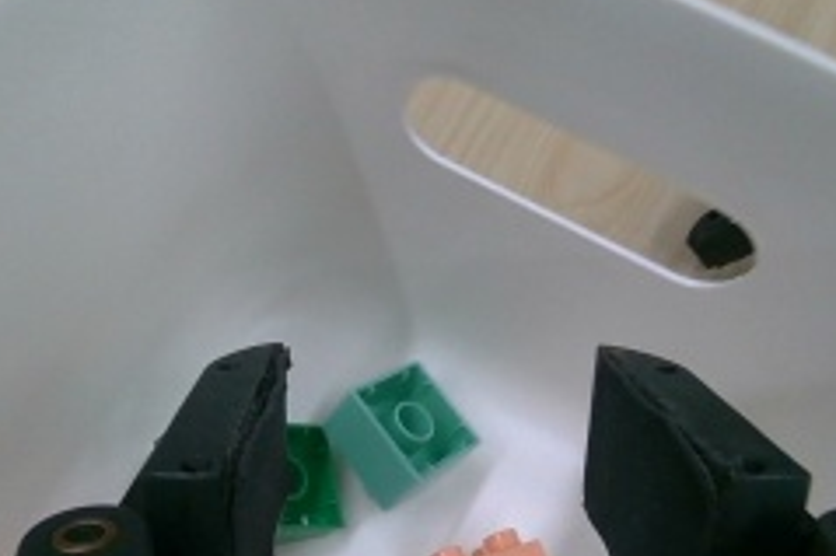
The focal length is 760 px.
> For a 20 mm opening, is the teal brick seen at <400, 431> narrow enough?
no
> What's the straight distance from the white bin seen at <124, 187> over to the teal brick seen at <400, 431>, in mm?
It comes to 98 mm.
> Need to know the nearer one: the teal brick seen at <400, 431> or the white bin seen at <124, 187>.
The white bin is the nearer one.
